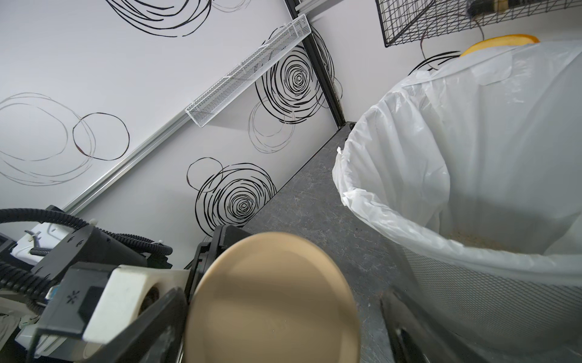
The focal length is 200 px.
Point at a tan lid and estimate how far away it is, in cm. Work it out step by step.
Pixel: (273, 306)
Edge pixels: (193, 297), (352, 297)
Size in the image = 352 − 193 = 159 px
True size ≈ 7.4 cm
Depth = focal length × true size / size in the image = 200 × 7.4 / 159 = 9.3 cm
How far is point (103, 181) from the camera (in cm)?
56.0
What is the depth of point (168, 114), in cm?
60.0
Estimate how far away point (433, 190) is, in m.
0.325
